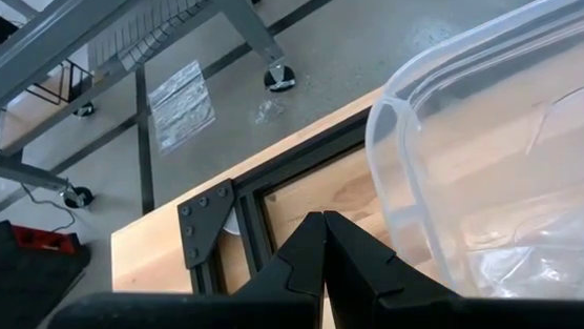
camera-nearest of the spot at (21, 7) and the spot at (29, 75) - the spot at (29, 75)
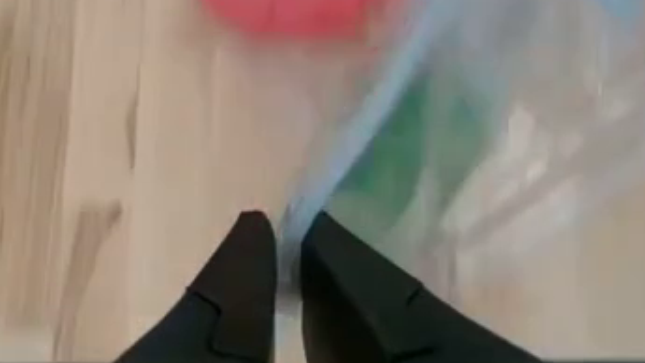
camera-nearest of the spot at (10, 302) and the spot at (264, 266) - the spot at (264, 266)
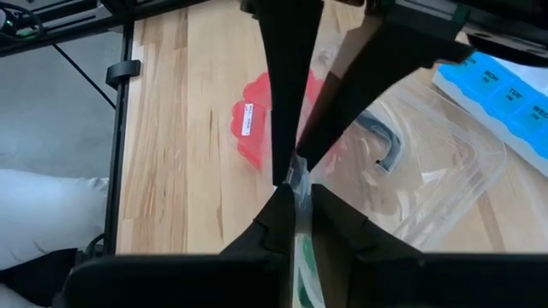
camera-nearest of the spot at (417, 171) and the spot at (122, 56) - the spot at (417, 171)
